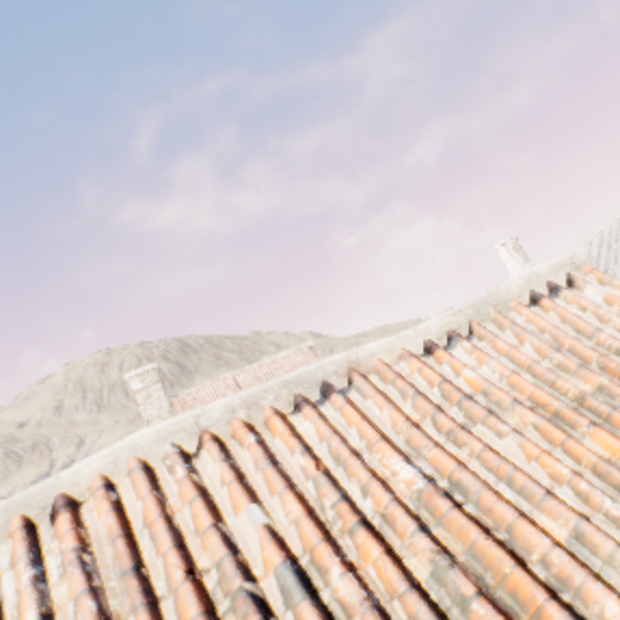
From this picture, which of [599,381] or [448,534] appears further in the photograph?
[599,381]

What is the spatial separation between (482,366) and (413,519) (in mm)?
1306

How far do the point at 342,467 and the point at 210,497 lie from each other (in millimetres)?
670

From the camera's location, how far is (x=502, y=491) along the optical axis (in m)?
3.39

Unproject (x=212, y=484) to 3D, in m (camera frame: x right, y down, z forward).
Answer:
(-0.46, 0.90, 3.89)

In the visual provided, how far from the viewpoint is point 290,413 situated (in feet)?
14.1

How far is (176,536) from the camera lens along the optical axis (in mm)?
3584

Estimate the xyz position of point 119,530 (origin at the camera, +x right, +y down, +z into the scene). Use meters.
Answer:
(-0.85, 1.03, 3.68)

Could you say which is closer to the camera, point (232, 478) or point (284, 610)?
point (284, 610)

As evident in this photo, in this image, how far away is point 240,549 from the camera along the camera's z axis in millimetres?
3462

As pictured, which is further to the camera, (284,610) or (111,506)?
(111,506)

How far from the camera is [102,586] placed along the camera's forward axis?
347 cm

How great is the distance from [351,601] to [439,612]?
0.37 meters

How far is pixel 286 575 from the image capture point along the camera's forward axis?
3.20m

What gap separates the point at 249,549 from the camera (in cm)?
345

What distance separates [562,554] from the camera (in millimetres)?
2943

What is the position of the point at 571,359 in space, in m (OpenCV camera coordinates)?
(1.61, 0.31, 4.06)

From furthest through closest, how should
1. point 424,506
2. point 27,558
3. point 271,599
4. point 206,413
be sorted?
point 206,413 → point 27,558 → point 424,506 → point 271,599

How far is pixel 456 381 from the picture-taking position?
4224mm

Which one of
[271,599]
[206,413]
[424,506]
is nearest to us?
[271,599]

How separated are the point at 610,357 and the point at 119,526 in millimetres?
2867

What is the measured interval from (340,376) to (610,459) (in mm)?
1719

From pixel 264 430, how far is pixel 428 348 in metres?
1.17
